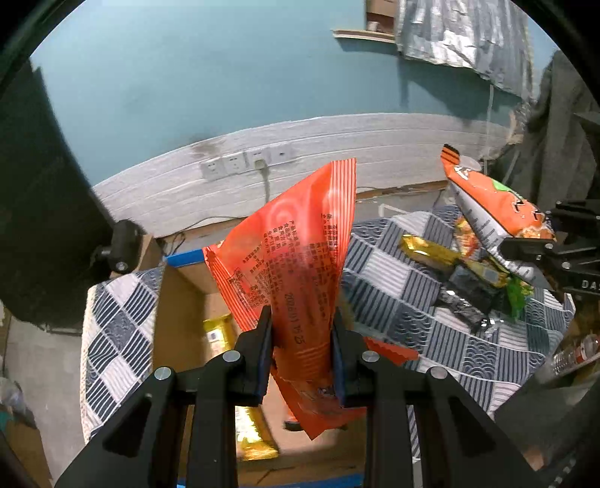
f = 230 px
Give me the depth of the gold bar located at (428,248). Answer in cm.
34.4 cm
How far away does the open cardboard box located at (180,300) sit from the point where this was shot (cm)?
30.9 cm
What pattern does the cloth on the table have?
Patchwork of patterned squares
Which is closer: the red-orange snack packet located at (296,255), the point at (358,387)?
the point at (358,387)
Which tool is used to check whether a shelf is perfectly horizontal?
A spirit level
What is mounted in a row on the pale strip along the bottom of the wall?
Electrical sockets
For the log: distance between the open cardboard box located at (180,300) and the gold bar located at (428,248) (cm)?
40.4 cm
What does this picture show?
A gripper holds a shiny packet above an open box on a cloth-covered table, with more packets nearby and a blue wall behind.
